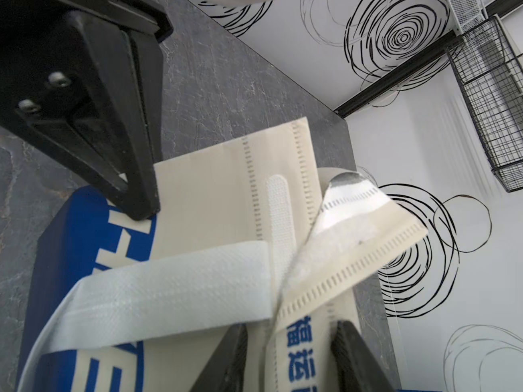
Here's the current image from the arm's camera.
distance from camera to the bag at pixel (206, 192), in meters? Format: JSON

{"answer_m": 0.125}

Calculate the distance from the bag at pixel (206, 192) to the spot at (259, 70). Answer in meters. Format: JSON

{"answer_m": 0.520}

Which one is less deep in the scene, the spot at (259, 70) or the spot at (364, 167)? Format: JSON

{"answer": "spot at (259, 70)"}

